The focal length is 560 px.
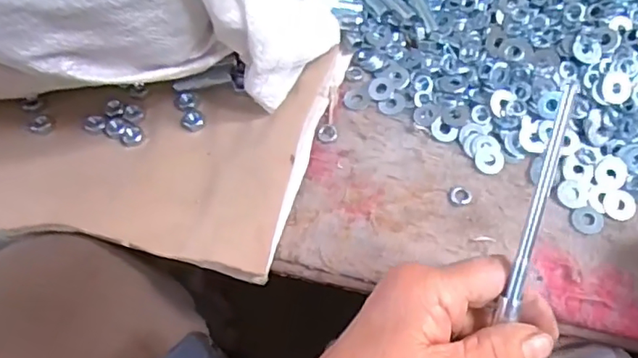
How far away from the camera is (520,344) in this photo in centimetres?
24.2

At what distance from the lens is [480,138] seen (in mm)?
367

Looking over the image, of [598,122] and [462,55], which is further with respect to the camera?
[462,55]

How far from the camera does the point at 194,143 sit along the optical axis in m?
0.383

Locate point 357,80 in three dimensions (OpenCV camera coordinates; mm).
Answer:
(28, -71, 403)

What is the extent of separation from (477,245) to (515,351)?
102mm

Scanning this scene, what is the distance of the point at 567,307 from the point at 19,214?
13.25 inches

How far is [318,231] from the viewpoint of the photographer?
34.7 cm

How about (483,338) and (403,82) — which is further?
(403,82)

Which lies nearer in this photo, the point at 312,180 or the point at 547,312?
the point at 547,312

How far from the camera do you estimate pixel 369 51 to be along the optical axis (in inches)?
16.44

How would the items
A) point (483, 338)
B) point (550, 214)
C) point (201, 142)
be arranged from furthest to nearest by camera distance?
point (201, 142)
point (550, 214)
point (483, 338)

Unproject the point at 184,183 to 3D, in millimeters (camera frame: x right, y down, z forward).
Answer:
(-87, 3, 367)

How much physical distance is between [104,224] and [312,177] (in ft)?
0.433

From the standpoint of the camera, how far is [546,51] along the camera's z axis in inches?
14.77

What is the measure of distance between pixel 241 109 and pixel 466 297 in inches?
8.40

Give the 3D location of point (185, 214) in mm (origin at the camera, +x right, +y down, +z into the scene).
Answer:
(-82, 22, 353)

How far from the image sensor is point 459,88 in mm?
384

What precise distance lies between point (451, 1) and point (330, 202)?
18.9 centimetres

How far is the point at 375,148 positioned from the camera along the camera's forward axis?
37.0 centimetres

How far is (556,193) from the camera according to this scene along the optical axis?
1.124 feet

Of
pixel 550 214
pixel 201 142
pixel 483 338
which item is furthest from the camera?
pixel 201 142

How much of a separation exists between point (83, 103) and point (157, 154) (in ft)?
0.242
